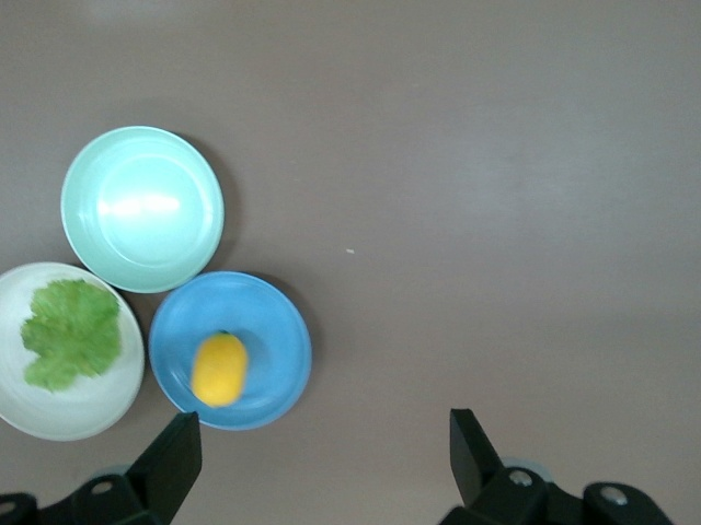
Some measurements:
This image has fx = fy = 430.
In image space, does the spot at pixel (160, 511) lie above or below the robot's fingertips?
below
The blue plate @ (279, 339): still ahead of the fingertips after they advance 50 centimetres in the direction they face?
no
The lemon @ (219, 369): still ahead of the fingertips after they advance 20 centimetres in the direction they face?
yes
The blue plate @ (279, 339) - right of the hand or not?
no
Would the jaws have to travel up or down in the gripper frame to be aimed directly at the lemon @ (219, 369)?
down
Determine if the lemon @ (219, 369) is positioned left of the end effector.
yes
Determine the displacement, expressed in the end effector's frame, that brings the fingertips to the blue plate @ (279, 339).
left 7.6 centimetres, down 7.4 centimetres, forward 35.2 centimetres
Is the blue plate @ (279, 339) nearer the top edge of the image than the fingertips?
yes
